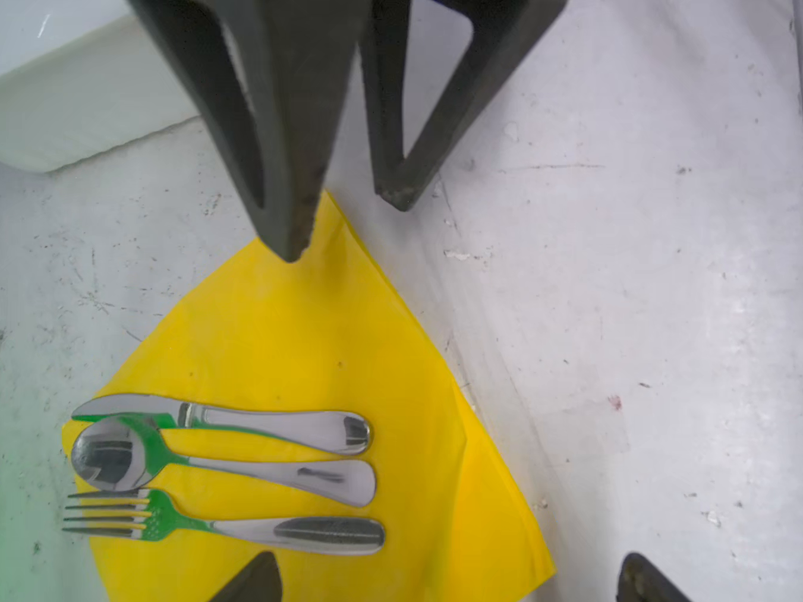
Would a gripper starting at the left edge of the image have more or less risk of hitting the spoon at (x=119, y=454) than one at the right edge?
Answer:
more
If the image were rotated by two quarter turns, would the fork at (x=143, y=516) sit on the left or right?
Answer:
right
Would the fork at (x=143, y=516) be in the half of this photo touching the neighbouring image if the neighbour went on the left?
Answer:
yes
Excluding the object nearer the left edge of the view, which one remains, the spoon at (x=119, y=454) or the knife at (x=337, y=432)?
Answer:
the knife
